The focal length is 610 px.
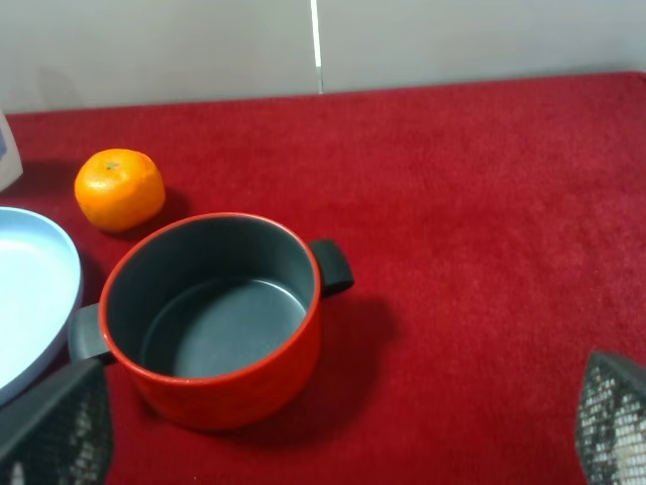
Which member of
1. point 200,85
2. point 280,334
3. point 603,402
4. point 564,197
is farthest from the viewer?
point 200,85

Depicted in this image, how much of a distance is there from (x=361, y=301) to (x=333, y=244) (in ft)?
0.207

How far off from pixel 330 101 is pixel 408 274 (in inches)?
10.01

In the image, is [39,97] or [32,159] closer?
[32,159]

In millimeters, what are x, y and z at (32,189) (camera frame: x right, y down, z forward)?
(-280, -52, 595)

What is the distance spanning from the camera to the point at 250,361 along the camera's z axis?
17.41 inches

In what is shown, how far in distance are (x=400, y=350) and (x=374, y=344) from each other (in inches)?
0.74

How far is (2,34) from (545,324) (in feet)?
1.957

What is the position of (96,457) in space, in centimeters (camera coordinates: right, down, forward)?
(-3.8, 3.5, 10.3)

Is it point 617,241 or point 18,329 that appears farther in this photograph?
point 617,241

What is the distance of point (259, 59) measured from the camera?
2.194ft

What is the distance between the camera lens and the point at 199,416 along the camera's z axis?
39.2 cm

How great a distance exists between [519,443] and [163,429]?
233mm

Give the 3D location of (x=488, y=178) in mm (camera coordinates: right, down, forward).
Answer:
(150, -60, 567)

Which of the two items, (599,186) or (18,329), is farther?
(599,186)

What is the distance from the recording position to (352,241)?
522 millimetres

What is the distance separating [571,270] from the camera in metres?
0.488

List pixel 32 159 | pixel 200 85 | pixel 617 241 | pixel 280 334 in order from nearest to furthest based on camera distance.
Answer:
pixel 280 334 < pixel 617 241 < pixel 32 159 < pixel 200 85

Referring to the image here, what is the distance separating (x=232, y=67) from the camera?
0.675 metres

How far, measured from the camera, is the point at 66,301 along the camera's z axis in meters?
0.483

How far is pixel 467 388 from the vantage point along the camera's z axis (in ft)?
1.384

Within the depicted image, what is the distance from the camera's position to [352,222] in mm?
538

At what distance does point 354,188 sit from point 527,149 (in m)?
0.173
